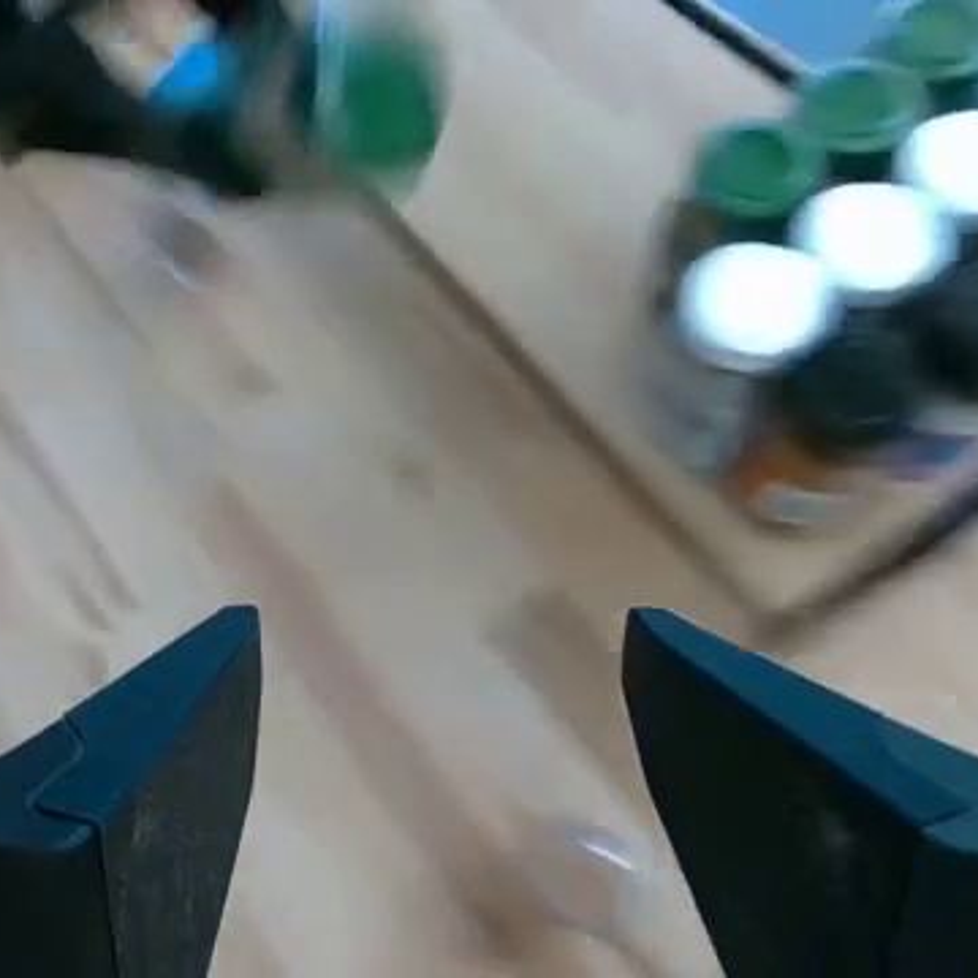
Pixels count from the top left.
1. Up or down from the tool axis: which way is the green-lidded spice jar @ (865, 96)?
up
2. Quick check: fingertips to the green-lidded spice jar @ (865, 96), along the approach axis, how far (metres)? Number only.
0.261
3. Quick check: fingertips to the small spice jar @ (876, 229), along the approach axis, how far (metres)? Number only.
0.223
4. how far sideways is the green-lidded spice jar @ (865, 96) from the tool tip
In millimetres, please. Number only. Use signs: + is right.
175
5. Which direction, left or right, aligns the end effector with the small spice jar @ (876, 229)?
right
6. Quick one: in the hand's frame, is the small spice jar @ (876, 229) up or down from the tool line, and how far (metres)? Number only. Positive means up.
0.035
